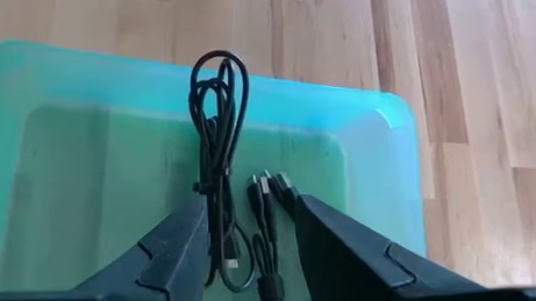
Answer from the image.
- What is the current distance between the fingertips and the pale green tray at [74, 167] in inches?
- 6.7 in
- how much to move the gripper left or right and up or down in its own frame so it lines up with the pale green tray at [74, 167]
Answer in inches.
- left: 4.2 in and down: 1.7 in
